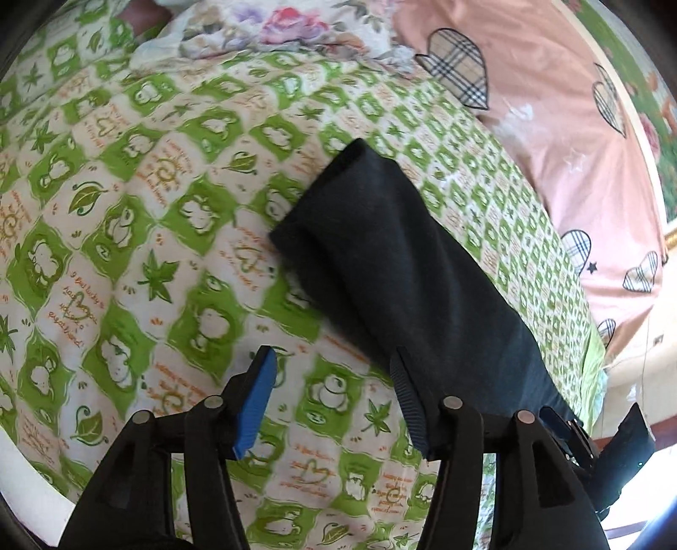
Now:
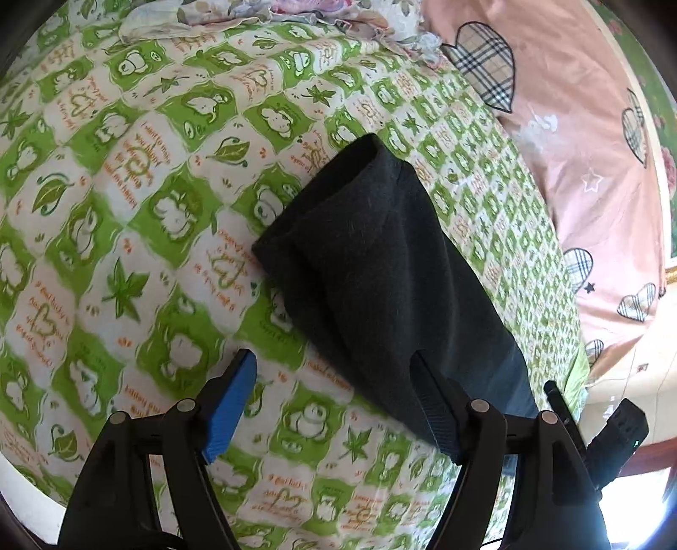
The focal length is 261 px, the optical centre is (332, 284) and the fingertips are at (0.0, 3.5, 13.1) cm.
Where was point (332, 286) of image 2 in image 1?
[339, 263]
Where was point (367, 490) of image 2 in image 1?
[393, 467]
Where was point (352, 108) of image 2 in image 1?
[340, 122]
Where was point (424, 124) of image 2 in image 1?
[406, 130]
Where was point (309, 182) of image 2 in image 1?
[310, 185]
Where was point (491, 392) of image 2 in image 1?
[504, 368]
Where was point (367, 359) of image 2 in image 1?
[380, 333]
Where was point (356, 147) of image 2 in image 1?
[346, 152]
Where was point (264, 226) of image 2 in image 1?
[276, 221]
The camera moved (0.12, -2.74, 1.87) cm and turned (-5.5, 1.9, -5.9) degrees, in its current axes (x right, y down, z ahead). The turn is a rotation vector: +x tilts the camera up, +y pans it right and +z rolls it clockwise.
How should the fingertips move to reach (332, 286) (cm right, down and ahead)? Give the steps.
In image 1: (339, 263)
Lens distortion: small
With the camera's turn undone = (339, 263) rotated by (5.5, -1.9, 5.9) degrees = (334, 238)
Parallax in y = 238 - 286 = -48 px
Pixels from centre = 238 - 284 = -46 px
Depth = (focal length * move down - pixels from centre * move ahead) / parallax = (261 * (-2.74) - (-46) * 1.87) / (-48) = (-715.14 - (-86.02)) / (-48) = -629.12 / (-48) = 13.1 cm
Right of the camera = (x - centre x) * depth / focal length = (332 - 332) * 13.1 / 261 = 0.0 cm
Down from the camera = (y - centre y) * depth / focal length = (286 - 284) * 13.1 / 261 = 0.1 cm
From the fingertips = (right, down, depth) - fingertips = (0.0, 0.1, 13.1) - (0.0, 3.5, 13.1) = (0.0, -3.4, 0.0) cm
Would closing now pinch that exact spot? no
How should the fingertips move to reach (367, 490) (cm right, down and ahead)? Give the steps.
In image 1: (393, 467)
Lens distortion: too large to triangulate
Depth by eye ~ 14.0 cm
Right of the camera ~ 2.4 cm
Down from the camera ~ 14.4 cm
From the fingertips = (right, down, depth) - fingertips = (2.4, 14.4, 14.0) - (0.0, 3.5, 13.1) = (2.4, 10.9, 0.9) cm
Would closing now pinch that exact spot? no
